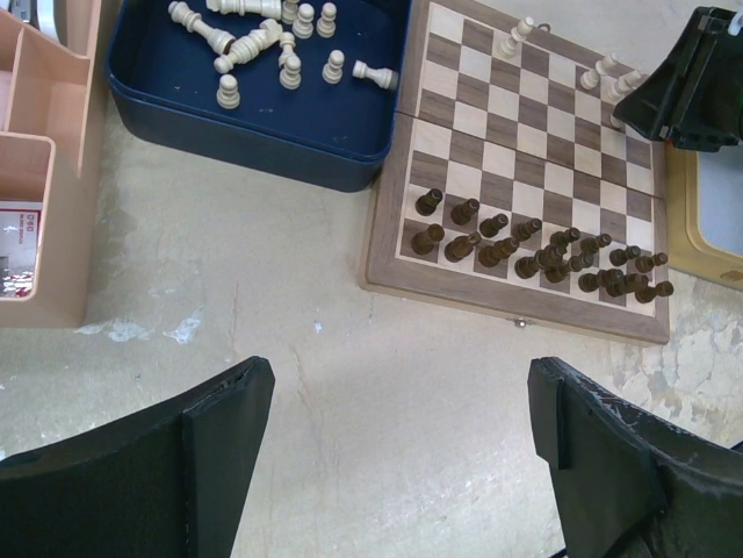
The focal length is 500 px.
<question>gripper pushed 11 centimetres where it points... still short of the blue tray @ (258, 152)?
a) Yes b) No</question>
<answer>a</answer>
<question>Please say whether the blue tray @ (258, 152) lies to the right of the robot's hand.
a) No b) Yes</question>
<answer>a</answer>
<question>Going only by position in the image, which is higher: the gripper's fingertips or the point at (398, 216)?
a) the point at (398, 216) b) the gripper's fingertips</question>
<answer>a</answer>
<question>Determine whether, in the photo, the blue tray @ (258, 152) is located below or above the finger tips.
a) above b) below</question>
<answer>a</answer>
